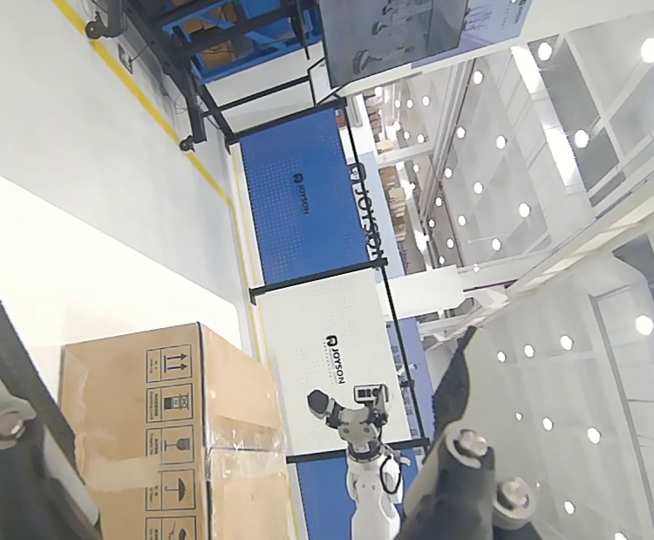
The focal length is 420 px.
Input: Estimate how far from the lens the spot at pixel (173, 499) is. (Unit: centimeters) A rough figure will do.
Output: 32cm.
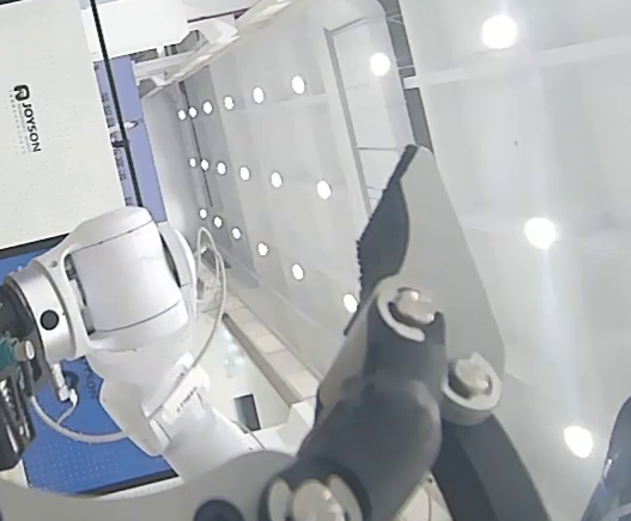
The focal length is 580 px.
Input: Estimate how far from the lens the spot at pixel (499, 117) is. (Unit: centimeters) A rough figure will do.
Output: 480cm.
